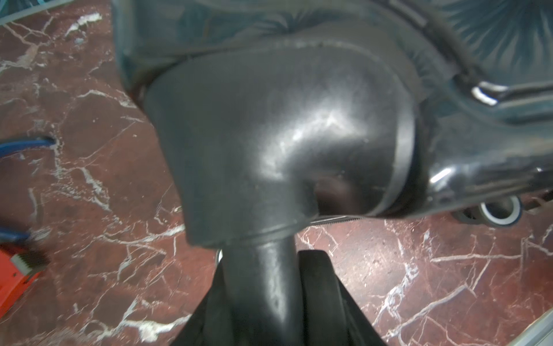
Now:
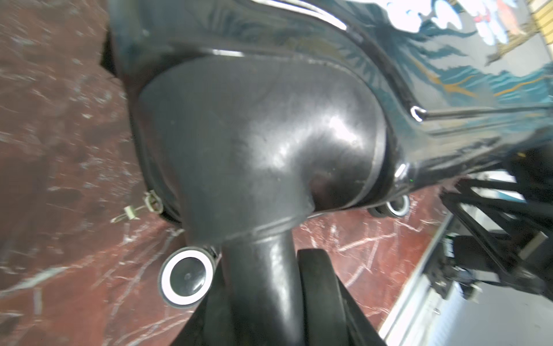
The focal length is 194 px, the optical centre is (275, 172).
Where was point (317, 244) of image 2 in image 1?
[403, 248]
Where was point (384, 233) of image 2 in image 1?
[503, 252]
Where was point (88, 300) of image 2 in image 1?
[202, 254]
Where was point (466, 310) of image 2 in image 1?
out of view
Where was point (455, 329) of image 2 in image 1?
out of view
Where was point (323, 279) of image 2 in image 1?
on the gripper
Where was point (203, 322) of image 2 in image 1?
on the gripper
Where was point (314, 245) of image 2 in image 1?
[401, 248]
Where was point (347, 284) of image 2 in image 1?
[440, 301]
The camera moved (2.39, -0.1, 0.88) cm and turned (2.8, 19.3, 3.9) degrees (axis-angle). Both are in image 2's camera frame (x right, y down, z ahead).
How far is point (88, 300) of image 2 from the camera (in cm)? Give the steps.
Match in image 1: (202, 254)
Lens distortion: small, but non-square pixels can throw off triangulation
Depth ≈ 19.6 cm
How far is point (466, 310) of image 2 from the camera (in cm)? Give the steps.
Match in image 1: out of view, so can't triangulate
Depth ≈ 41.5 cm
